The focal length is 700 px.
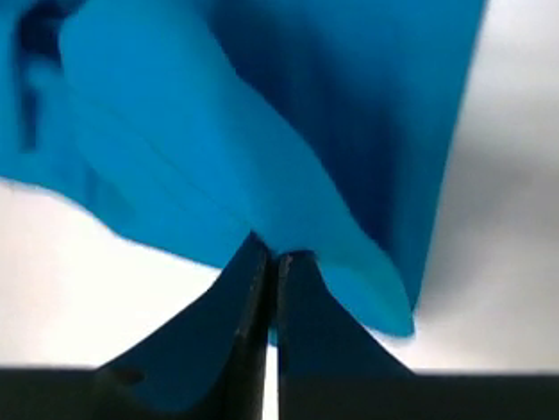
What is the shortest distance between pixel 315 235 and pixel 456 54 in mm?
76

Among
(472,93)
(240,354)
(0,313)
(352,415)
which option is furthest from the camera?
(0,313)

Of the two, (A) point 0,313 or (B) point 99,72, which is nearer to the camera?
(B) point 99,72

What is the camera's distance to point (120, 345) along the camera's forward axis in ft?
1.181

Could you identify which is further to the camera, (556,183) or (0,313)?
(0,313)

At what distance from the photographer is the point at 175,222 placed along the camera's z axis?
0.839ft

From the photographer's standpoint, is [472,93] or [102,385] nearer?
[102,385]

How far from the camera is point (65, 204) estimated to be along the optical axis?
1.072 ft

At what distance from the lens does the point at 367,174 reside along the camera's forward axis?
0.237 m

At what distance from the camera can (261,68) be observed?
0.784ft

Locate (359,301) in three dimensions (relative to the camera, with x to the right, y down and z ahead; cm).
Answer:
(2.6, 2.9, 22.5)

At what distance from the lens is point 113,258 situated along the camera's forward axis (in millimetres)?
330

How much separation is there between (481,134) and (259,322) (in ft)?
0.467

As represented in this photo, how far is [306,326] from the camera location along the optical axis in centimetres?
9.4

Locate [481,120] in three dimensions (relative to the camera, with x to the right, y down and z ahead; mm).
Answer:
(63, -28, 213)

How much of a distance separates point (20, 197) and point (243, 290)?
10.33 inches

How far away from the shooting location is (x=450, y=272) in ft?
0.804

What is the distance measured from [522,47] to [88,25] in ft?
0.395

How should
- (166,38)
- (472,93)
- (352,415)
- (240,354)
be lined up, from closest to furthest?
(352,415) → (240,354) → (166,38) → (472,93)

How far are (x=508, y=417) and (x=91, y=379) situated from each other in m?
0.020

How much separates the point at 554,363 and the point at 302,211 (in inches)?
4.96

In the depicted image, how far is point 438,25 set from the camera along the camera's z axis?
0.667 ft

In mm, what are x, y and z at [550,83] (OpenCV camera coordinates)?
(79, -37, 198)
